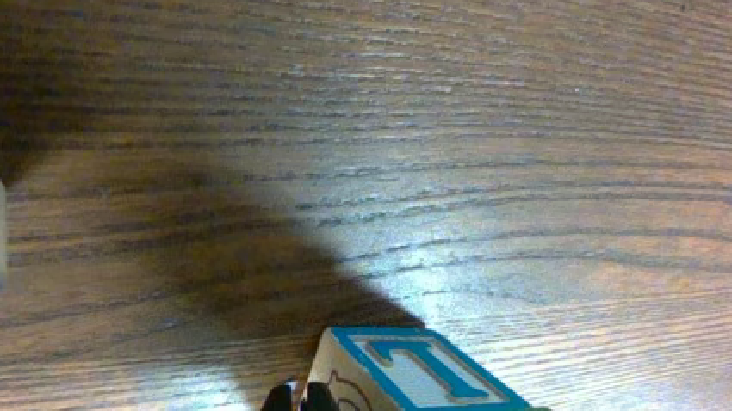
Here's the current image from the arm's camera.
Operator: distance from camera to the spot at (572,95), in cm? Return JSON.
Robot: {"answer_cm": 13}
Operator: From this vantage point, how far off is the spot at (376,251), in cm? Return JSON.
Robot: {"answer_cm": 11}
Operator: What is the depth value of the spot at (672,174), in cm? Return JSON.
Robot: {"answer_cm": 16}
Operator: The spot at (338,238) is how far from the camera, in cm? Return JSON.
Robot: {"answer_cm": 11}
Operator: Which would the camera see as farther away: the spot at (564,238) or the spot at (85,317)? Return JSON.
Robot: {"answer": "spot at (564,238)"}
Operator: So how far away from us is the spot at (57,360) in this picture, in cm? Return JSON.
Robot: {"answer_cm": 8}
